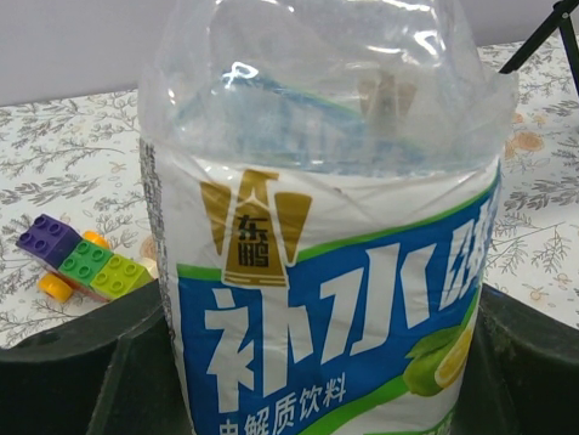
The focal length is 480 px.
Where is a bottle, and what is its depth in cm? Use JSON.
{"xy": [325, 205], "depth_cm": 6.5}
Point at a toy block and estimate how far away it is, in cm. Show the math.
Location: (50, 239)
Opposite edges: (29, 228), (69, 252)
Size in the image = sqrt((69 - 29)^2 + (252 - 228)^2) = 47 px
True size: about 3.6 cm
Distance = focal length * true size / size in the image = 480 * 3.6 / 47 = 36.8 cm
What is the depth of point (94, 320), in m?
0.085
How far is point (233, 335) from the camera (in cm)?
7.3
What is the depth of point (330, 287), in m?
0.070
